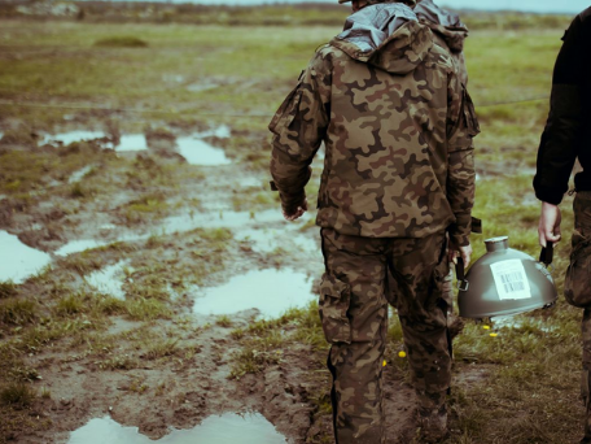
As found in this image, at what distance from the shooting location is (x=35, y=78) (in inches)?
777

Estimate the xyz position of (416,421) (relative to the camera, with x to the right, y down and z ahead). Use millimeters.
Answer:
(703, 1149, 3697)

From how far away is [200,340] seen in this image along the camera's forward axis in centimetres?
485

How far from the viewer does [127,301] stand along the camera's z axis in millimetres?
5460

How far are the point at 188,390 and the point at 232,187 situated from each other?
5.00 meters

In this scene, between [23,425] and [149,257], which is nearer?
[23,425]

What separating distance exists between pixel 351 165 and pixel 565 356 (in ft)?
7.88

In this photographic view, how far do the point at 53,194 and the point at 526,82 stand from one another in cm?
1483

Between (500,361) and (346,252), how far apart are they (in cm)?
197

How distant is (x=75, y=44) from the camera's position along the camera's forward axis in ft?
109

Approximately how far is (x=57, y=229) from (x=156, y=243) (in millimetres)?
1330

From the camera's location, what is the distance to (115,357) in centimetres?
464

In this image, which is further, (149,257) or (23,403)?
(149,257)

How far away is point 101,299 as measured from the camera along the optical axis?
5493 millimetres

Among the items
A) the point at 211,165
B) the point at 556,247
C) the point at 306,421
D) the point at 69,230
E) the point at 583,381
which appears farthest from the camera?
the point at 211,165

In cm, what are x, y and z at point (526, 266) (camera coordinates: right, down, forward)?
(122, 24, 329)

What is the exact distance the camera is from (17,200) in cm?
845

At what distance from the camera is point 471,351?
442 centimetres

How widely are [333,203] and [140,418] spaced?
197 centimetres

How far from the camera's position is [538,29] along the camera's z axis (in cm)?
5401

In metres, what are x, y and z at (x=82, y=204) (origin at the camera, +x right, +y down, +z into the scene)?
(-2.57, -0.22, 8.22)

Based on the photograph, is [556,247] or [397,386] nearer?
[397,386]

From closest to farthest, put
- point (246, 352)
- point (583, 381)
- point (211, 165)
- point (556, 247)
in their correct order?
point (583, 381), point (246, 352), point (556, 247), point (211, 165)
